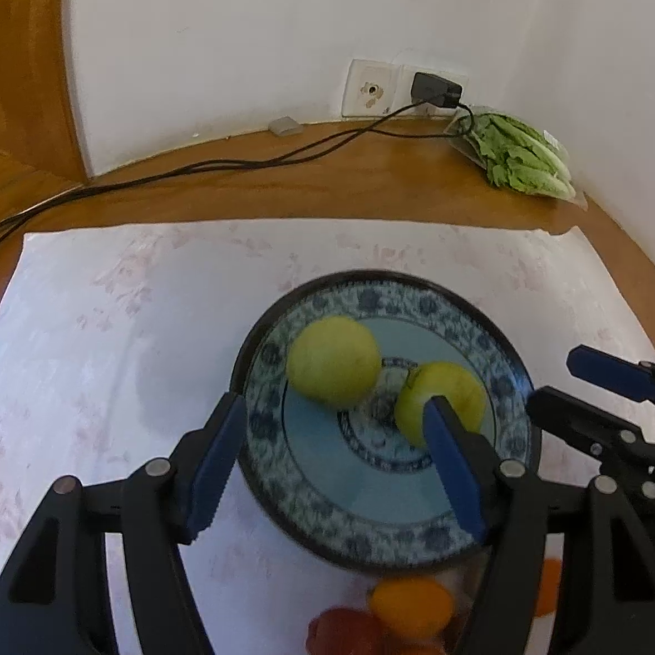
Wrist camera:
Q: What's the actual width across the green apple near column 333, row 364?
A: 4.2 cm
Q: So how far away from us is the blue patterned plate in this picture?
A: 15.1 cm
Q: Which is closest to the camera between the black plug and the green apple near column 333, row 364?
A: The green apple
